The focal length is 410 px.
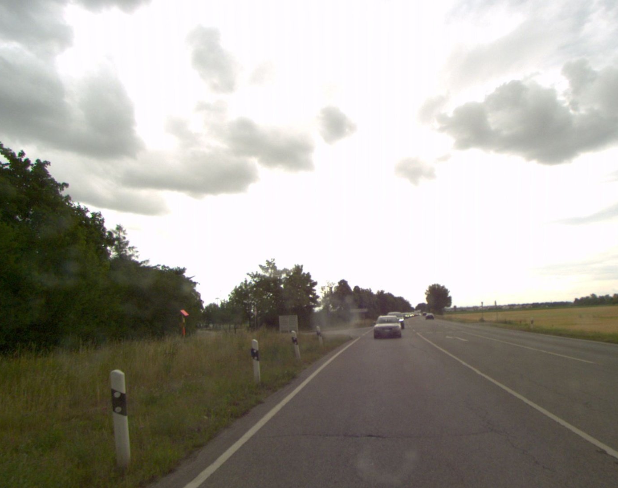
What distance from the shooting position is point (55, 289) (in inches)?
675

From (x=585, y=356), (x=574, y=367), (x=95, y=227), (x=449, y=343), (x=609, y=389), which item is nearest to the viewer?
(x=609, y=389)

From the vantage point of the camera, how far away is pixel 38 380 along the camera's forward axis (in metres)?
10.4

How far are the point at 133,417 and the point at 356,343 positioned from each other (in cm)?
1550

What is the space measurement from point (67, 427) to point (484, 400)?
7088mm

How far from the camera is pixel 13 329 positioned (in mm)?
15661

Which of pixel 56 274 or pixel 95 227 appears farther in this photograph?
pixel 95 227

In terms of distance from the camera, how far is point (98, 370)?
469 inches

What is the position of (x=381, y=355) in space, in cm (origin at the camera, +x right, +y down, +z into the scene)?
(286, 424, 1482)

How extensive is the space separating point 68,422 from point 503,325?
3695cm

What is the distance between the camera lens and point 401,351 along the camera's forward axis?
16.3 metres

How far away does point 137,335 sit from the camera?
22201 millimetres

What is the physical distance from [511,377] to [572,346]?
9.24m

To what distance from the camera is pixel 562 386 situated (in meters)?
7.51

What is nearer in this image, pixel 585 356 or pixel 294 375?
pixel 294 375

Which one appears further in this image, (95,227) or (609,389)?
(95,227)

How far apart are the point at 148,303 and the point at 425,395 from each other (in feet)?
66.1

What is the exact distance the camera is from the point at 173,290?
82.9 ft

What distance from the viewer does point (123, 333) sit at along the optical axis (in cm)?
2161

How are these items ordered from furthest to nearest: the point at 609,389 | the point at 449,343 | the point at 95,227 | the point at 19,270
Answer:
the point at 95,227, the point at 449,343, the point at 19,270, the point at 609,389

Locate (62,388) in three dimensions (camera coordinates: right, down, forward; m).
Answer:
(-5.22, 3.17, 9.37)

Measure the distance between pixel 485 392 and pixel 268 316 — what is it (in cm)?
5131

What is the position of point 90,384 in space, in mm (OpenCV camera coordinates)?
(-5195, 3454, 10429)
